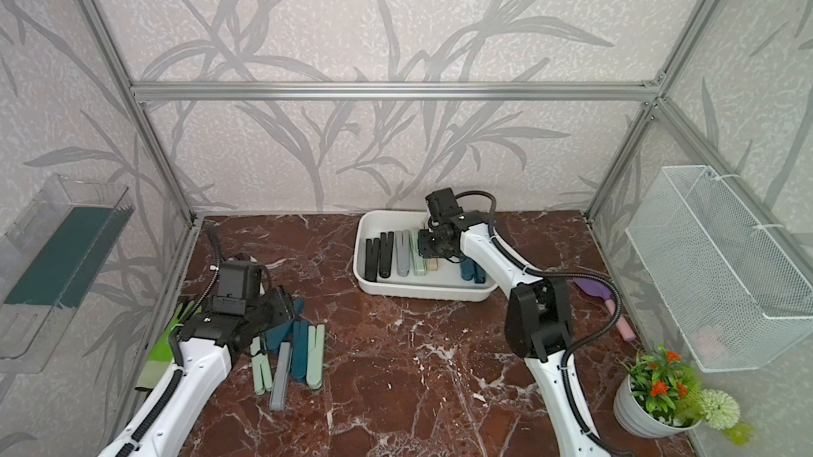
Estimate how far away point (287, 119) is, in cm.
103.9
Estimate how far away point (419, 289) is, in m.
0.999
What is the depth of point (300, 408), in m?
0.878
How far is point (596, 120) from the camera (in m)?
1.050
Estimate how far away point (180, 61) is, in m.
0.926
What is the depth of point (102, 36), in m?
0.847
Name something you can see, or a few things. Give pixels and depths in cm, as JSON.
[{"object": "mint pruning pliers diagonal", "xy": [416, 264], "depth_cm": 107.6}, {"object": "grey-blue pruning pliers", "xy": [403, 240], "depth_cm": 113.7}, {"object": "mint pruning pliers", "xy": [262, 383], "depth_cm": 88.9}, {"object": "mint pruning pliers upright", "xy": [317, 336], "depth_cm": 95.7}, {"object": "potted artificial flower plant", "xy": [659, 396], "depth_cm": 74.2}, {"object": "green gardening glove", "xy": [160, 363], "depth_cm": 92.8}]
